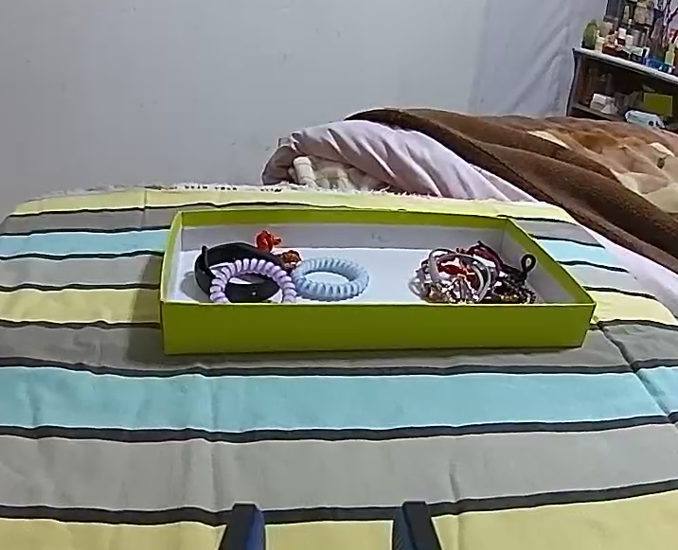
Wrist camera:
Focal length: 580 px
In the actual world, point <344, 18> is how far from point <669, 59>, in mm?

Somewhere around 1651 mm.

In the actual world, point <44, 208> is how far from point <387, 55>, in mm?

Somewhere around 1429 mm.

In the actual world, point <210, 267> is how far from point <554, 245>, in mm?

Somewhere around 318 mm.

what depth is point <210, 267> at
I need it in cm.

About 41.7 cm from the camera.

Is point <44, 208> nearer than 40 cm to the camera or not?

No.

